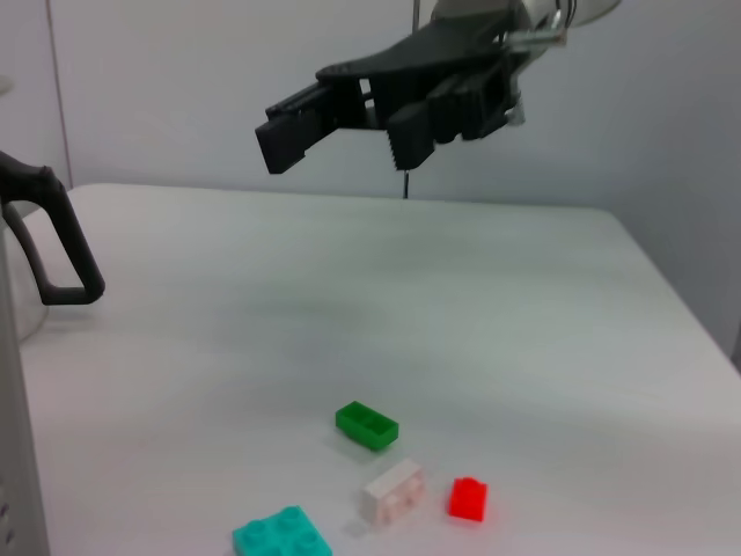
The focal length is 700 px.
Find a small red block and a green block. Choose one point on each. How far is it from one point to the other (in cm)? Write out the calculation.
Small red block: pixel (469, 492), depth: about 31.9 cm
Green block: pixel (372, 429), depth: about 36.0 cm
Difference across the image: about 4.8 cm
Depth difference = 36.0 - 31.9 = 4.1 cm
Total distance = sqrt(difference across the image^2 + depth difference^2) = sqrt(4.8^2 + 4.1^2) = 6.3 cm
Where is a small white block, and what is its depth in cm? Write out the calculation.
Location: (395, 492)
Edge pixels: (362, 515), (422, 474)
Size in the image = sqrt((422 - 362)^2 + (515 - 474)^2) = 73 px
Actual size: about 3.4 cm
Distance = focal length * actual size / size in the image = 700 * 3.4 / 73 = 32.6 cm
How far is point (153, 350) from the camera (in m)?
0.452
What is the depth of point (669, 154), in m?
0.739
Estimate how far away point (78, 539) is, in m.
0.303
